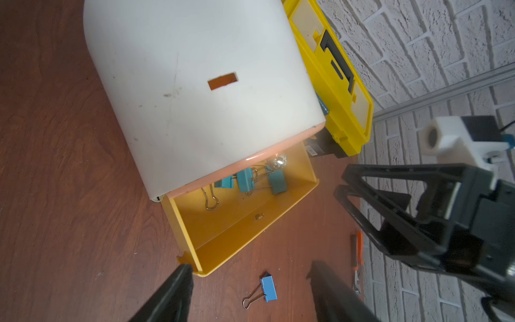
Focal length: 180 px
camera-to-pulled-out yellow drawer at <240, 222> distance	27.1 cm
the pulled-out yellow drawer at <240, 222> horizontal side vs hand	left
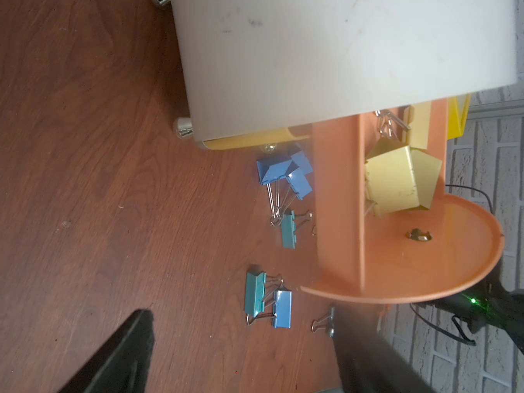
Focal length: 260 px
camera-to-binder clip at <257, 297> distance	35.8 cm
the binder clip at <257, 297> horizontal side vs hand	right
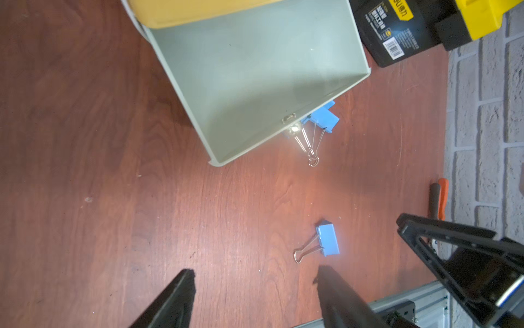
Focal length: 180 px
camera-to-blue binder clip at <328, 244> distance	30.4 cm
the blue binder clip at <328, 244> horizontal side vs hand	right
